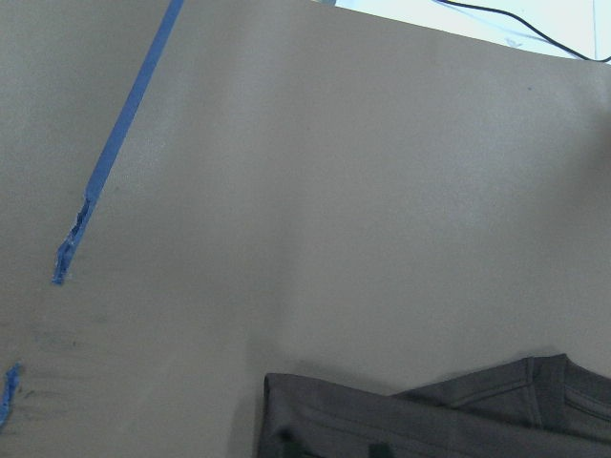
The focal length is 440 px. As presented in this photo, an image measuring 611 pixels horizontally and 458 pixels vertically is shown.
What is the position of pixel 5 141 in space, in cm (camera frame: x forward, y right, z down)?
(28.7, -19.6, -5.9)

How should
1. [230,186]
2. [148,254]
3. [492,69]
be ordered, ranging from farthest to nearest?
[492,69], [230,186], [148,254]

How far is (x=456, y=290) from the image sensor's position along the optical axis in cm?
27.6

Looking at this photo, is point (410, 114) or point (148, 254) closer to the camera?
point (148, 254)

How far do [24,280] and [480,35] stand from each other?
491mm

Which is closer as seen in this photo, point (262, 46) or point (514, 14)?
point (262, 46)

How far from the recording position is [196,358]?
249 millimetres

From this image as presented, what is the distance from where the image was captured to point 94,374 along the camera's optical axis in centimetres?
24.2

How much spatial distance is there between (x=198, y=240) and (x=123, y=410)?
10.2 centimetres

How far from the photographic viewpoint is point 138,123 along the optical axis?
300mm

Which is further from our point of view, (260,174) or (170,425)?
(260,174)

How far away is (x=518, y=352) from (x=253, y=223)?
0.179 metres

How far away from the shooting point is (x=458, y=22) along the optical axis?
494 millimetres

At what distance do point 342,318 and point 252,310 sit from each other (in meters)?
0.053

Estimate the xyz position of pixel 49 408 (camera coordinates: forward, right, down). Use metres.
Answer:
(0.234, -0.136, 0.094)

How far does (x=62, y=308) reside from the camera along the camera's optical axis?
0.830 ft

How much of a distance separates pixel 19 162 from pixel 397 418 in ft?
0.914

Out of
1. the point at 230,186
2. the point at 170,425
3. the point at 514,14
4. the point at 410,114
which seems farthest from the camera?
the point at 514,14

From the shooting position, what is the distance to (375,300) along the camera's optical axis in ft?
0.884

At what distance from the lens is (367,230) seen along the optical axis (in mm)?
286

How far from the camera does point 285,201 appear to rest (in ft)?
0.945

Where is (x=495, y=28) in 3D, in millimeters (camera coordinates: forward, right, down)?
(496, 213, -228)

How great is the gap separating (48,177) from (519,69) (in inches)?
13.67
